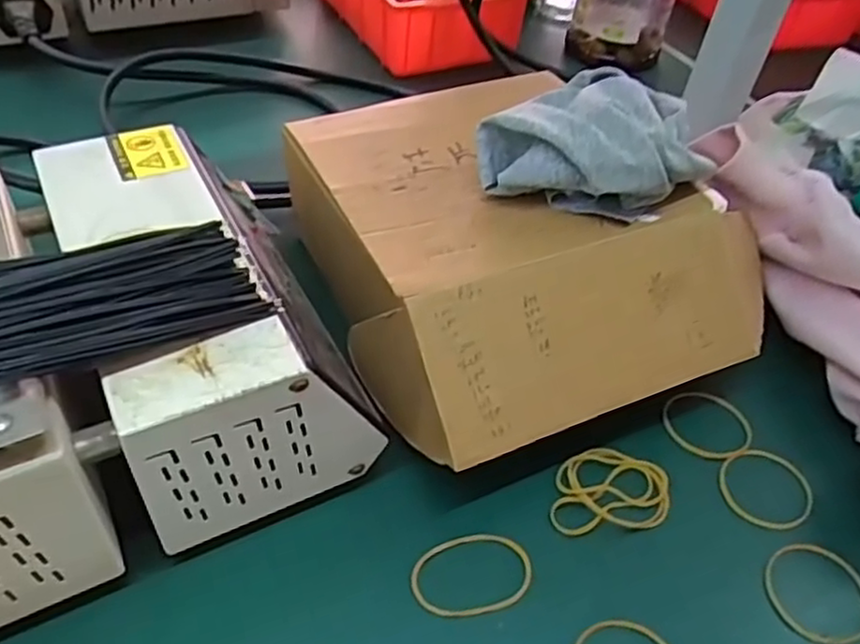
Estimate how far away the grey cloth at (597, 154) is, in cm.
36.3
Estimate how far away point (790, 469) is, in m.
0.345
